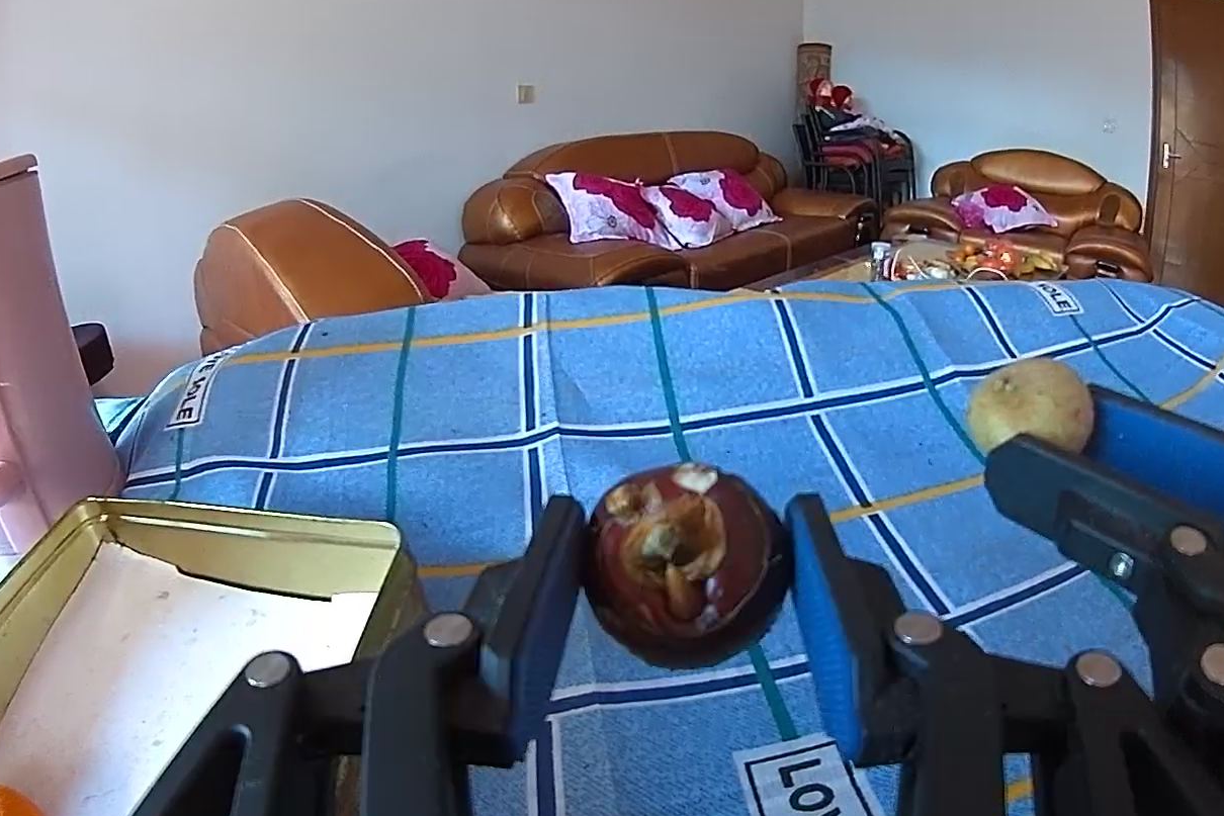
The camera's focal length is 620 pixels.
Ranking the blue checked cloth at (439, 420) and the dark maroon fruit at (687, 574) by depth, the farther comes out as the blue checked cloth.
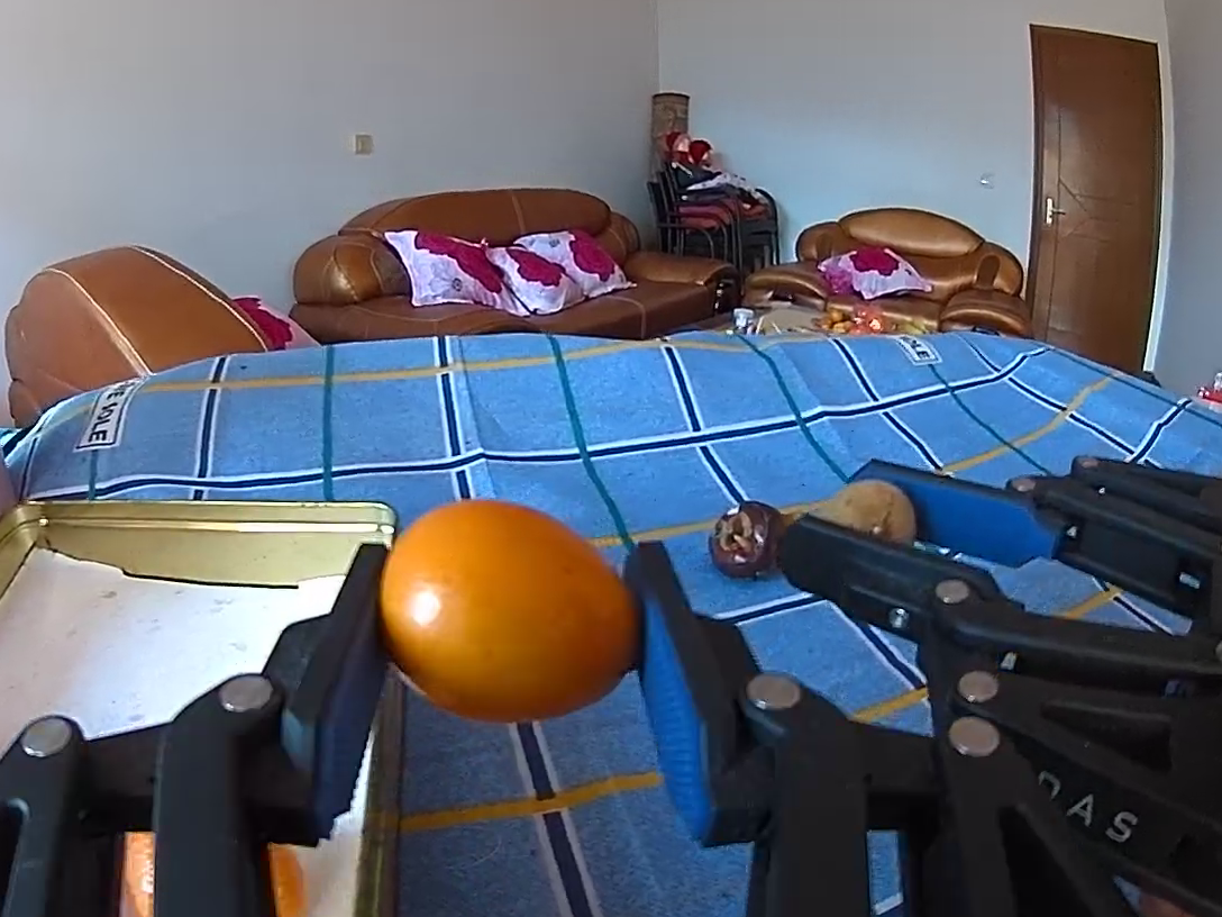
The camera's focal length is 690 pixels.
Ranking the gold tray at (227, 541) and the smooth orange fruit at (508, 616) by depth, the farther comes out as the gold tray.
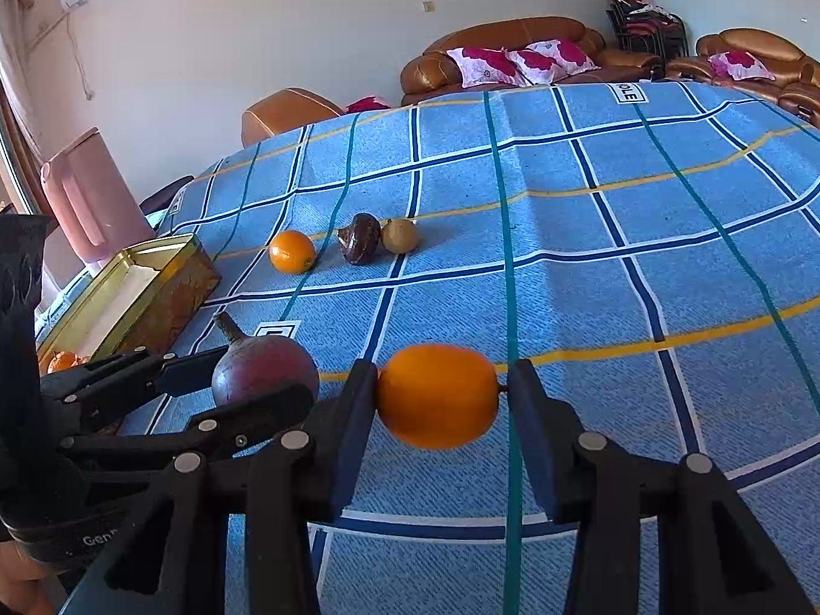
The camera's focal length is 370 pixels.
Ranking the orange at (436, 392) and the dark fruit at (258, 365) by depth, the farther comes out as the dark fruit.
